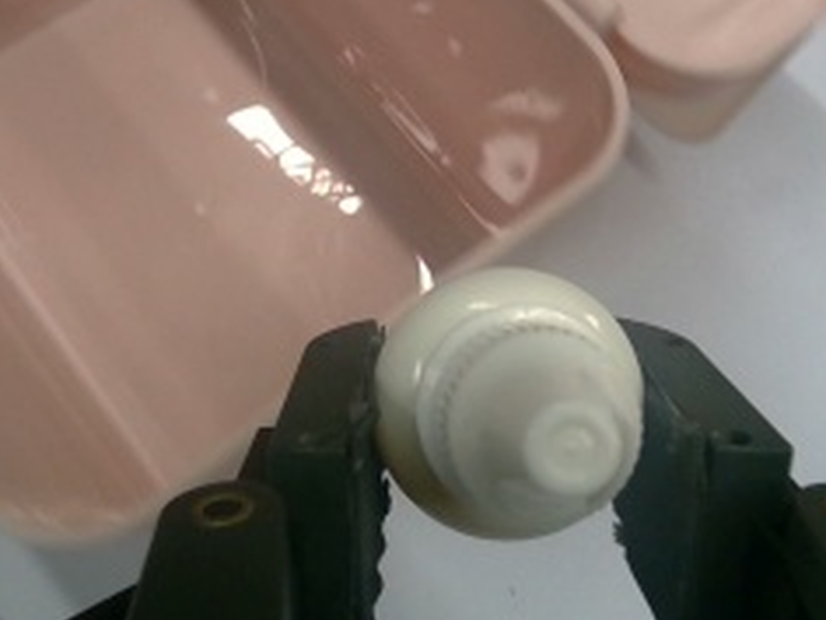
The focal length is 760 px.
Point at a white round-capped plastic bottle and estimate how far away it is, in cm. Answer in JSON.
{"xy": [509, 373], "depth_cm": 7.9}
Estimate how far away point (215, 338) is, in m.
0.275
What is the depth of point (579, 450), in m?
0.076
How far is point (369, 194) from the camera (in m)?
0.292
